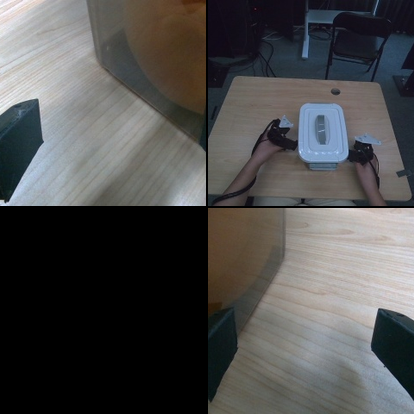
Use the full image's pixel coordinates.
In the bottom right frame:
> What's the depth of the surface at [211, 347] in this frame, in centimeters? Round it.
Somewhere near 7 cm.
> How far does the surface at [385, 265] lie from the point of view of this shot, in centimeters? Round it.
Estimated at 18 cm.
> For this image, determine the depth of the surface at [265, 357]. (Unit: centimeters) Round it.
The depth is 12 cm.
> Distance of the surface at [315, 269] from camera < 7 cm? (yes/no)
No.
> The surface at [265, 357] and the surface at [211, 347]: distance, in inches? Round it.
Somewhere around 2 in.
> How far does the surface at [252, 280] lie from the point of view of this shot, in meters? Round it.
0.13 m, roughly.
